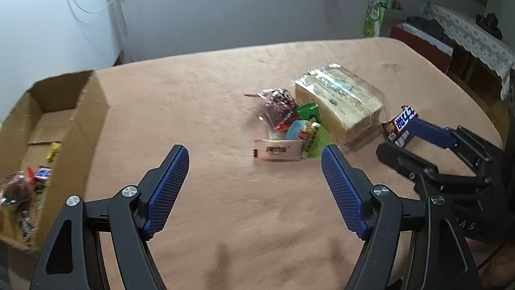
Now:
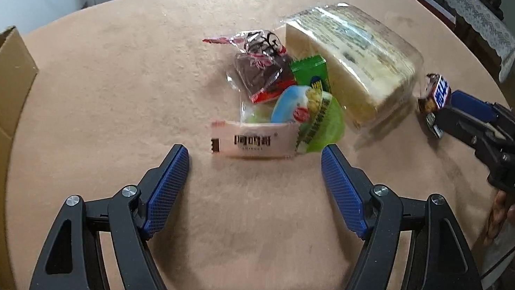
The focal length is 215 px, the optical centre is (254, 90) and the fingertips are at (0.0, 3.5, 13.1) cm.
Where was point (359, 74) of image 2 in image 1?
[337, 112]
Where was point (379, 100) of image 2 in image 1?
[349, 126]
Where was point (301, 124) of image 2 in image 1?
[303, 140]
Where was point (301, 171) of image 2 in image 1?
[305, 171]
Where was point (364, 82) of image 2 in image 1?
[340, 116]
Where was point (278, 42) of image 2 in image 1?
[290, 96]
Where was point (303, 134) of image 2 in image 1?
[304, 146]
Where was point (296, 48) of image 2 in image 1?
[301, 98]
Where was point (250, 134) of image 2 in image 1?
[275, 146]
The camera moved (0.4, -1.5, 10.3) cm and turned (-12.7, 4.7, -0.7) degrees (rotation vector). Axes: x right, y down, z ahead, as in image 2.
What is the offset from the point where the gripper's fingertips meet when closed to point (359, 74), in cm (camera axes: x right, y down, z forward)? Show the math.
Match in image 1: (337, 112)
Lens distortion: small
Corrected for the turn = (337, 112) rotated by (12.7, -4.7, 0.7) degrees = (317, 65)
Shift in x = 317 − 359 = -42 px
Pixels from centre = 317 − 254 = 63 px
Depth = (focal length × move right − pixels from centre × move ahead) / shift = (215 × 0.4 − 63 × 10.3) / (-42) = (86 − 648.9) / (-42) = -562.9 / (-42) = 13.4 cm
Right of the camera ≈ 7.1 cm
Down from the camera ≈ -1.0 cm
From the fingertips = (right, down, depth) − fingertips = (7.1, -1.0, 13.4) − (0.0, 3.5, 13.1) = (7.1, -4.5, 0.3) cm
If I closed now, would that point be between the fingertips? no
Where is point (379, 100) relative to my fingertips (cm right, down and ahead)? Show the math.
Match in image 1: (349, 126)
Lens distortion: noticeable, but triangulation still works here
Corrected for the turn = (349, 126) rotated by (12.7, -4.7, 0.7) degrees = (327, 79)
Shift in x = 327 − 379 = -52 px
Pixels from centre = 327 − 254 = 73 px
Depth = (focal length × move right − pixels from centre × move ahead) / shift = (215 × 0.4 − 73 × 10.3) / (-52) = (86 − 751.9) / (-52) = -665.9 / (-52) = 12.8 cm
Right of the camera ≈ 8.4 cm
Down from the camera ≈ 0.7 cm
From the fingertips = (right, down, depth) − fingertips = (8.4, 0.7, 12.8) − (0.0, 3.5, 13.1) = (8.4, -2.8, -0.3) cm
If I closed now, would that point be between the fingertips? no
